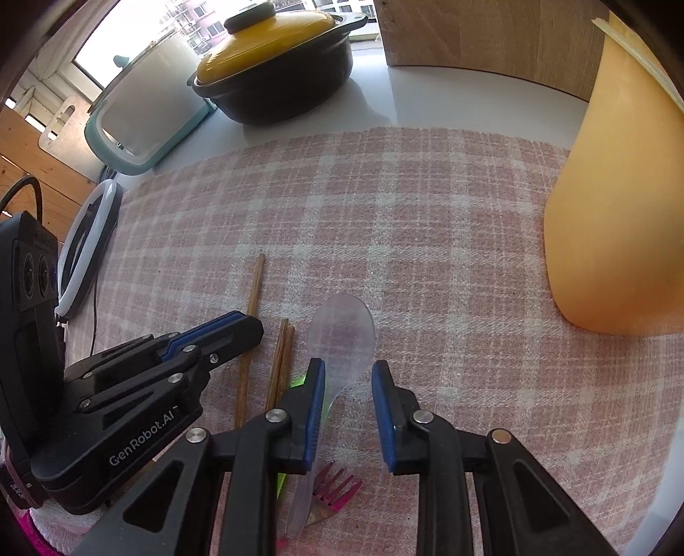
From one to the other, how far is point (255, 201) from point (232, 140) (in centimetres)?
11.1

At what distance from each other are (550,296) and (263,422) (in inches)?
6.22

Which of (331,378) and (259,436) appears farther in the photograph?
(331,378)

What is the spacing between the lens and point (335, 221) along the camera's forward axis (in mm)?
164

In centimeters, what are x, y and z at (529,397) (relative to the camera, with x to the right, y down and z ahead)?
(10.1, 5.5, 11.0)

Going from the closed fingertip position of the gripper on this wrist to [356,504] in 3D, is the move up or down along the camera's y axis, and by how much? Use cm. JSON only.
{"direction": "down", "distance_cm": 8.3}

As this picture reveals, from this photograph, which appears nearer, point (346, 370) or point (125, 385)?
point (125, 385)

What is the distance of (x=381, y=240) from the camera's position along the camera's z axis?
15.3cm

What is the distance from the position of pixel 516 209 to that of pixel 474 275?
5.8cm

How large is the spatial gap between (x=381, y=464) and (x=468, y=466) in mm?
71

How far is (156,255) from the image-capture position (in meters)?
0.207

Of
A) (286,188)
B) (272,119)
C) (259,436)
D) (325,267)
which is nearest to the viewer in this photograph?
(259,436)

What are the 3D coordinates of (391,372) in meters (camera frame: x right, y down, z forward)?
(0.025, 0.040, 0.134)

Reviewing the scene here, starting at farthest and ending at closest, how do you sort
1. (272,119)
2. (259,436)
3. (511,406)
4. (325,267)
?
(272,119) > (325,267) > (511,406) > (259,436)

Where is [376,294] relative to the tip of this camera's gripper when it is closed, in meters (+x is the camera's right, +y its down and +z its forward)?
(0.017, -0.038, 0.016)

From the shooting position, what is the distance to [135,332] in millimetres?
194

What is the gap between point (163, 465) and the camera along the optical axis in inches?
1.96

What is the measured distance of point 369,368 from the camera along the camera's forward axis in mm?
137

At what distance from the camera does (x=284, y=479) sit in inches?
5.13

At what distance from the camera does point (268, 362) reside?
152 mm

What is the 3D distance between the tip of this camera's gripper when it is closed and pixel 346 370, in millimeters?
10

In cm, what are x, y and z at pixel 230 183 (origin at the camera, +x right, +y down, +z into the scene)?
(-10.1, -10.0, 20.2)

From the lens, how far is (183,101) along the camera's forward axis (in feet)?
0.717

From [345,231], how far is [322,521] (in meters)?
0.185

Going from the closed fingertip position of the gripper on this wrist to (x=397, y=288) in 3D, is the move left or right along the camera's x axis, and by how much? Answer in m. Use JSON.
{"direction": "right", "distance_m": 0.028}

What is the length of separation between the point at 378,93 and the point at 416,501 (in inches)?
12.58

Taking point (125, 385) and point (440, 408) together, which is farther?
point (440, 408)
